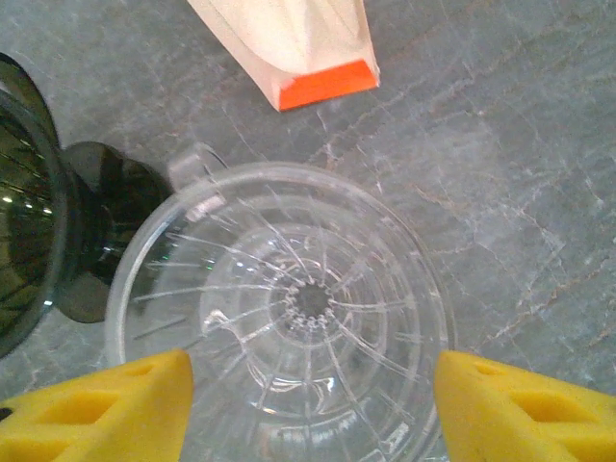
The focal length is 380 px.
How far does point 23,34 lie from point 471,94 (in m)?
0.263

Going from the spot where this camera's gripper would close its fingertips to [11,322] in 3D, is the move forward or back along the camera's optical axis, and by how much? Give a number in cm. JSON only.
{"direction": "forward", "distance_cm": 3.8}

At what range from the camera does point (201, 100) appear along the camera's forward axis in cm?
20.6

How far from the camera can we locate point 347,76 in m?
0.190

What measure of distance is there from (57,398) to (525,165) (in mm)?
194

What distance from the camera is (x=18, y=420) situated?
0.061 metres

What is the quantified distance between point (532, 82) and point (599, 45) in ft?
0.108

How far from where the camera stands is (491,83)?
0.597 feet

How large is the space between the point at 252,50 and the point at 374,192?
0.086m

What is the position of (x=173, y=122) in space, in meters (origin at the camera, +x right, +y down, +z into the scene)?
(-0.077, -0.059, 0.209)

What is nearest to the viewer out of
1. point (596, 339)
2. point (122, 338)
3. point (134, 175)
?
point (122, 338)

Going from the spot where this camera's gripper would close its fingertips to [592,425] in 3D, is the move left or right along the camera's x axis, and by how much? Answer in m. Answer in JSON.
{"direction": "right", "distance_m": 0.044}

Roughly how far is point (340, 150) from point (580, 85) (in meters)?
0.117

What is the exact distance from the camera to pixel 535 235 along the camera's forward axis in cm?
17.6

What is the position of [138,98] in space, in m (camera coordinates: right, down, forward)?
(-0.099, -0.074, 0.213)

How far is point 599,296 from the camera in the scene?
171 millimetres

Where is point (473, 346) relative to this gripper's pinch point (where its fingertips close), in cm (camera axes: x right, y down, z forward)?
(7.6, 2.2, 8.5)

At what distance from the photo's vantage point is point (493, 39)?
183 millimetres

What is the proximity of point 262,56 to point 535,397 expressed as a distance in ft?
0.500

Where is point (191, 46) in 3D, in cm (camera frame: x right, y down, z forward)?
(-6.8, -10.1, 20.9)

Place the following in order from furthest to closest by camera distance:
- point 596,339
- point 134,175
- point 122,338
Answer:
point 134,175 → point 596,339 → point 122,338

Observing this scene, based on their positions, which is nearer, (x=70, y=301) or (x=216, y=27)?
(x=216, y=27)

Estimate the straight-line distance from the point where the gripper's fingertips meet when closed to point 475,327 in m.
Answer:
0.116

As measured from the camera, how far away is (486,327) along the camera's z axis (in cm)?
17.8

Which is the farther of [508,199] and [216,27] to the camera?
[508,199]

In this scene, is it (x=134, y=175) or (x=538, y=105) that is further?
(x=134, y=175)

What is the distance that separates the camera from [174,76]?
210 mm
